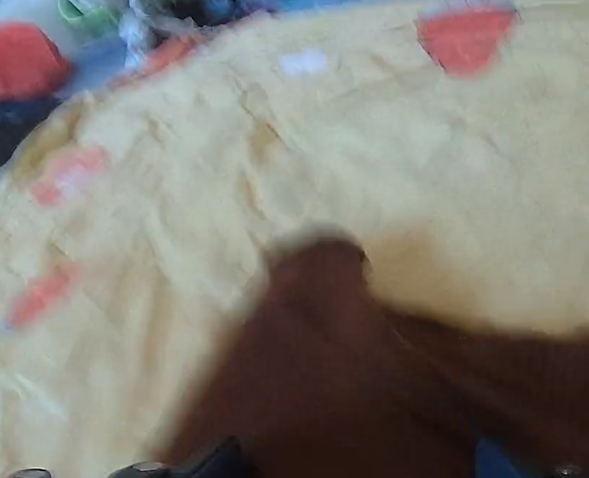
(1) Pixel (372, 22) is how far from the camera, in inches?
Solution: 20.9 inches
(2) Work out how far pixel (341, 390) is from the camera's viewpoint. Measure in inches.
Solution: 5.7 inches
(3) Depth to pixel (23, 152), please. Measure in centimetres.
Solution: 60.6 centimetres
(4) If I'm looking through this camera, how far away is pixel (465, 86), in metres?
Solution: 0.347 metres
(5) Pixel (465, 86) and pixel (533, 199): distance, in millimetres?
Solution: 140 millimetres
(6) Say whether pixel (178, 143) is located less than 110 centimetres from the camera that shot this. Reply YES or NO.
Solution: YES
